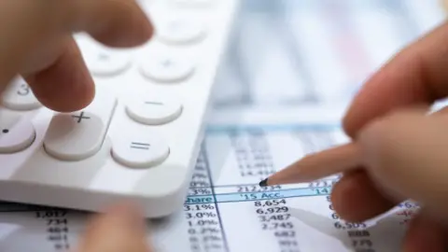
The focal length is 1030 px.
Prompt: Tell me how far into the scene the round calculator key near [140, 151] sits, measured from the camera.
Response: 25 centimetres

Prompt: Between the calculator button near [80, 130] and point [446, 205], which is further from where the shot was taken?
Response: the calculator button near [80, 130]

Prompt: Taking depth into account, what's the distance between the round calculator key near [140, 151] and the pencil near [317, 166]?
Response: 4 centimetres

